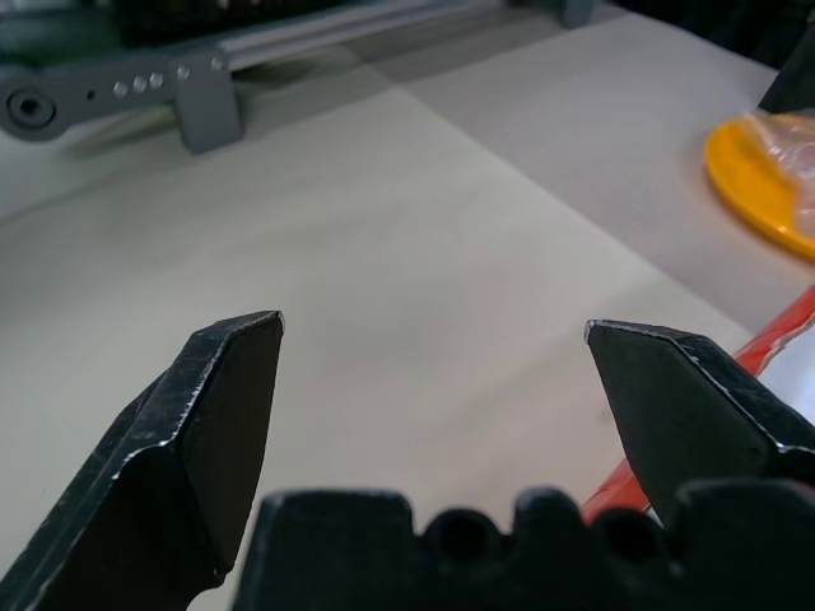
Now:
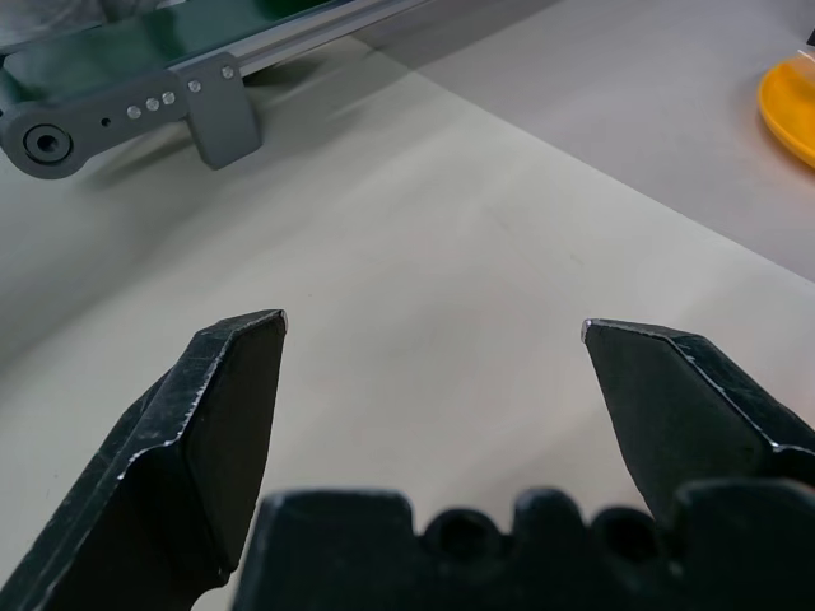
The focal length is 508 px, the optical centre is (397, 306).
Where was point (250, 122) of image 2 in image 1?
[233, 114]
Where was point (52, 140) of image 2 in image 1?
[36, 106]
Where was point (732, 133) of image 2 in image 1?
[681, 179]
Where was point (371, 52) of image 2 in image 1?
[359, 64]
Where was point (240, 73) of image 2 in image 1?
[228, 67]
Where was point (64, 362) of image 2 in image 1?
[20, 320]
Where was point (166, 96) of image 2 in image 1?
[154, 78]
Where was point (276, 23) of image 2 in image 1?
[267, 25]
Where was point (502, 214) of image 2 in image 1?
[461, 228]
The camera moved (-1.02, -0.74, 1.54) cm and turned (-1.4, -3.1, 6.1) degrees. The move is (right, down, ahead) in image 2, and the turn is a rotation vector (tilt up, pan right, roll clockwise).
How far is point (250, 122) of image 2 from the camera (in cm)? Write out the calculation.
Match in image 1: (233, 114)
Lens distortion: small
With the camera's turn undone = (233, 114) rotated by (1.4, 3.1, -6.1) degrees = (242, 120)
Parallax in x = 242 - 250 = -8 px, too small to triangulate
Depth by eye ≈ 33.3 cm
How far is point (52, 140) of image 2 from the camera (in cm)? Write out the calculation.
Match in image 1: (36, 106)
Lens distortion: small
With the camera's turn undone = (36, 106) rotated by (1.4, 3.1, -6.1) degrees = (54, 136)
Parallax in y = 136 - 140 = -4 px, too small to triangulate
Depth by eye ≈ 26.7 cm
